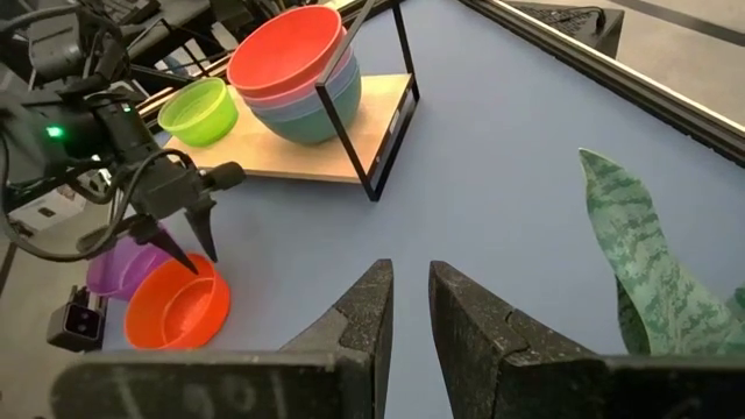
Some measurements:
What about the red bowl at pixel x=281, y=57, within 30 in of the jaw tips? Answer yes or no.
yes
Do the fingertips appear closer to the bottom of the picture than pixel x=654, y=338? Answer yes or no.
no
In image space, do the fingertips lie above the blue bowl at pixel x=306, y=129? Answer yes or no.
no
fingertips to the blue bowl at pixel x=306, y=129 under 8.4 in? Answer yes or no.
no
